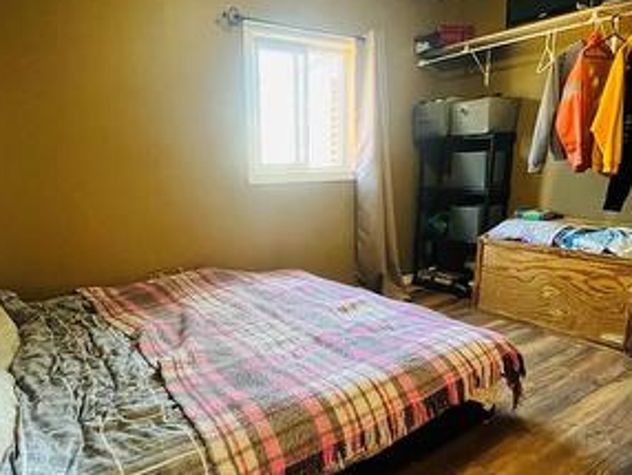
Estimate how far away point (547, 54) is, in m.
3.12
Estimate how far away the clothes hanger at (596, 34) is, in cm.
259.6
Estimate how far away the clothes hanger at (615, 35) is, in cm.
262.3
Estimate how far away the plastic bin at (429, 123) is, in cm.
343.8
